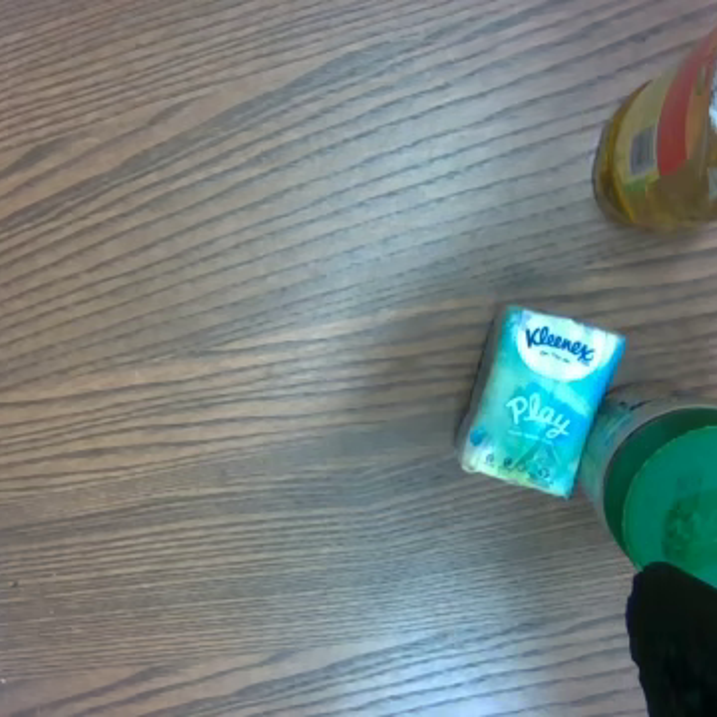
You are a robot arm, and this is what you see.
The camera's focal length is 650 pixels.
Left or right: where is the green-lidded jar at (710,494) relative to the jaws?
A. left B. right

B

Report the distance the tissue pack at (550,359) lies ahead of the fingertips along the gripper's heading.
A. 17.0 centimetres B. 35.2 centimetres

A

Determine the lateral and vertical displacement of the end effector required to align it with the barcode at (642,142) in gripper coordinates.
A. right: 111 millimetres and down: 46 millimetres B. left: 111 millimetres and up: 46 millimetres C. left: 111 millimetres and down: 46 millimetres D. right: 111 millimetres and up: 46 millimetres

D

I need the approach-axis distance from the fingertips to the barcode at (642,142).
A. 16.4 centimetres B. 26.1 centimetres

A

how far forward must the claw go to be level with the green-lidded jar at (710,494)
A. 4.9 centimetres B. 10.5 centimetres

B

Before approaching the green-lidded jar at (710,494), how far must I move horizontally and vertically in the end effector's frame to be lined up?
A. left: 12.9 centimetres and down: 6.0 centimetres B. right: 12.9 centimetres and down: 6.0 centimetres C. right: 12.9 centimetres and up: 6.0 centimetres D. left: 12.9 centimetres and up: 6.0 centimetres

B

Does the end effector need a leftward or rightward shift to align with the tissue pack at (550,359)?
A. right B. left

A

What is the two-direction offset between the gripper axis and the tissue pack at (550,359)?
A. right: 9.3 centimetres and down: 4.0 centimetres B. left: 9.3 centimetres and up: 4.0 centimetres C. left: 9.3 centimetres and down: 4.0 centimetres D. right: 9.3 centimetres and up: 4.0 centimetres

A

